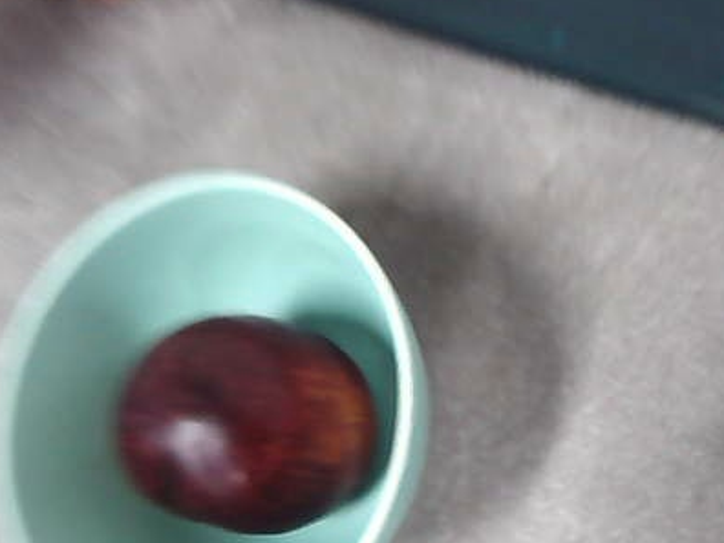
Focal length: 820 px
Grasp planning: width of the dark maroon plum? Report lengths in cm.
Answer:
6.6
Guess how far the teal bowl is from the lens. Report lengths in cm.
Answer:
22.4
